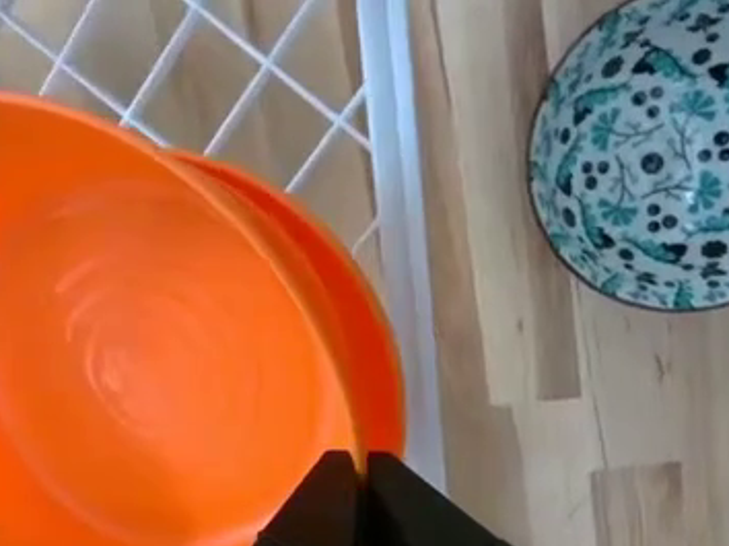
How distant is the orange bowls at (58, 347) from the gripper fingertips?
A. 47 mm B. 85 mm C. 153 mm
B.
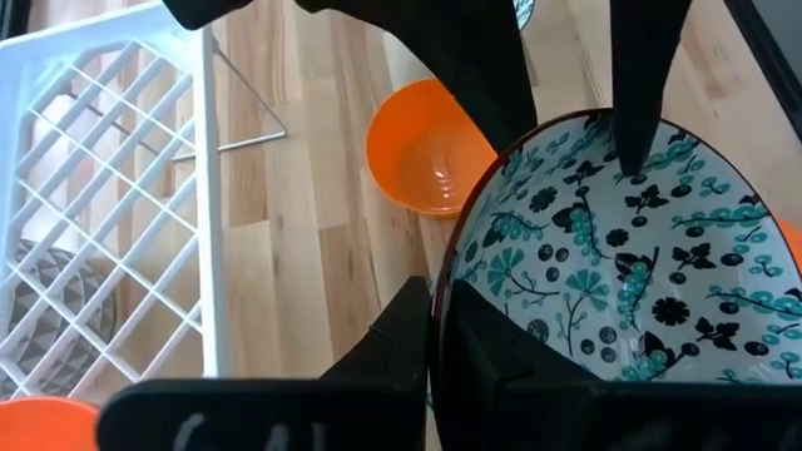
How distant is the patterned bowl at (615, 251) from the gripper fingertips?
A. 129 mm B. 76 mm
B.
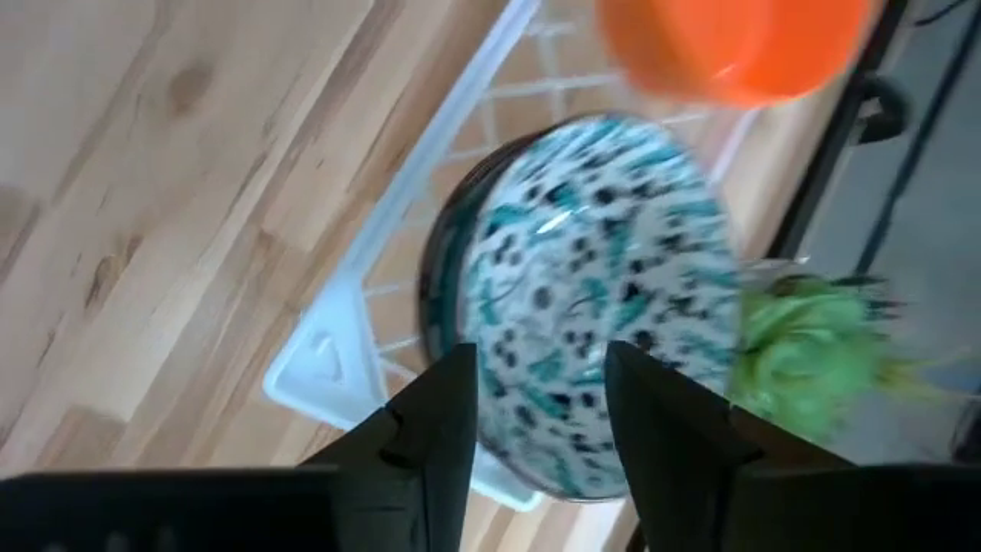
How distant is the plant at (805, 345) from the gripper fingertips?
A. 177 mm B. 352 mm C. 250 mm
C.
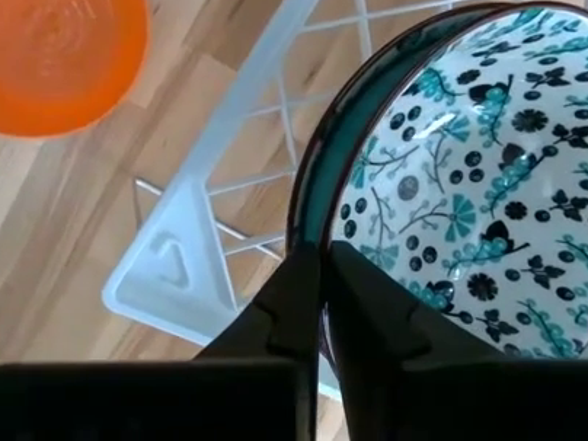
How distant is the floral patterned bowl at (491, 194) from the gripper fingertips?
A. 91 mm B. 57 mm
A.
